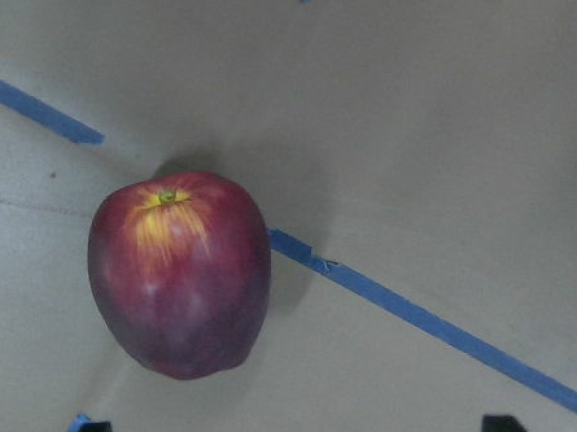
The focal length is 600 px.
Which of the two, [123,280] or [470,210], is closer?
[123,280]

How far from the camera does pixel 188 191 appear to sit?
0.231m

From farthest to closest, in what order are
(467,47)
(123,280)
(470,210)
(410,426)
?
(410,426), (470,210), (467,47), (123,280)

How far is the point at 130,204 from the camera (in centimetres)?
22.8

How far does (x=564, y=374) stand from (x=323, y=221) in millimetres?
144

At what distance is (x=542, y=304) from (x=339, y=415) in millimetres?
114

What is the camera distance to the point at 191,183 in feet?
0.774

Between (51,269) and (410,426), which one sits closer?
(51,269)

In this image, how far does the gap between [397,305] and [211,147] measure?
11.7 centimetres

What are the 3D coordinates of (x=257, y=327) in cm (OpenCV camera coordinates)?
(-1.3, 4.6, 25.0)

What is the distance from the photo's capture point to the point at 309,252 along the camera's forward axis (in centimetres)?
28.9

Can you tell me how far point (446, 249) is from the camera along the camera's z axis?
289mm

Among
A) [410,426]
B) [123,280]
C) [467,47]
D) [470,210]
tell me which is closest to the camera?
[123,280]

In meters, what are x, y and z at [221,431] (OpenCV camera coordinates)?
(-0.036, 0.114, 0.317)

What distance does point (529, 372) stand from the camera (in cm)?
30.8

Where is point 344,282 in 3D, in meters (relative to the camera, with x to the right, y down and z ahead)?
(0.027, 0.032, 0.293)

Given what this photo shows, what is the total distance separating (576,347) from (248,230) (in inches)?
7.18

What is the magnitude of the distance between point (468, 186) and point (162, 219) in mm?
143

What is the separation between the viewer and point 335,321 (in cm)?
29.9

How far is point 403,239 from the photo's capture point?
0.287 metres

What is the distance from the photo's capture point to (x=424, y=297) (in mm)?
296

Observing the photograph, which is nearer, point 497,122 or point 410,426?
point 497,122
